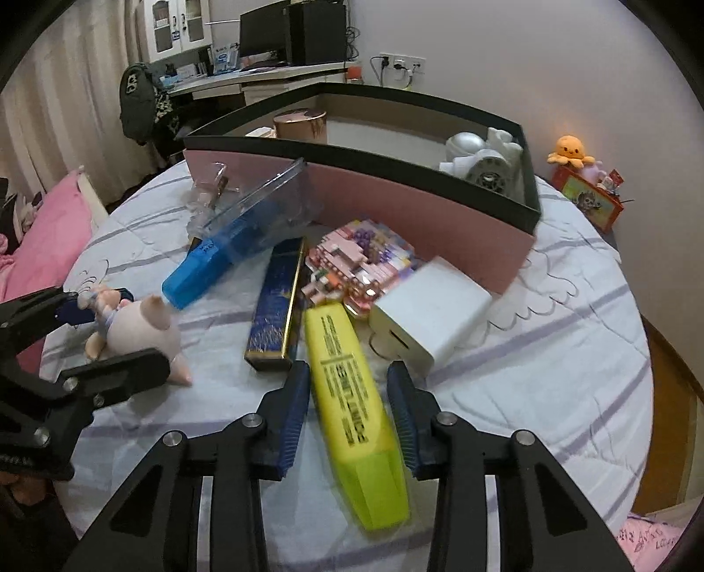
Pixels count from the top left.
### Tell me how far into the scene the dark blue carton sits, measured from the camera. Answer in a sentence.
The estimated depth of the dark blue carton from the camera is 12.8 cm.

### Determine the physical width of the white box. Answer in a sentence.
The width across the white box works out to 3.9 cm.

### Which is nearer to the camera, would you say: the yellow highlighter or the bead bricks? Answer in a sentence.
Of the bead bricks and the yellow highlighter, the one nearer the lens is the yellow highlighter.

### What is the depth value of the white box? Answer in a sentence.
The white box lies at roughly 12.0 cm from the camera.

